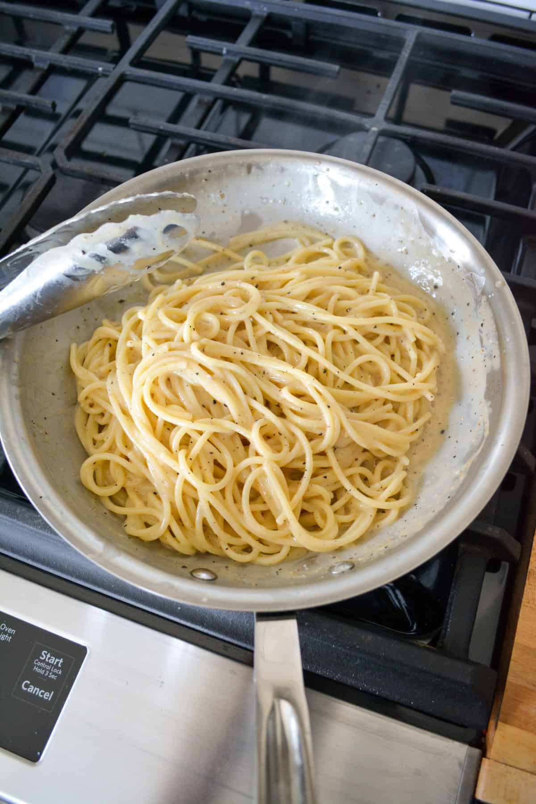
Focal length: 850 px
- In this image, is the spaghetti narrower than 40 centimeters?
- Yes.
- Looking at this photo, what's the depth of the spaghetti? Answer in centimetres. Reply in plain English.
- About 50.3 centimeters.
- How far is the burner @ <380, 156> from where the picture was taken? Answer in centimetres. Reply in plain English.
- 60.3 centimeters or so.
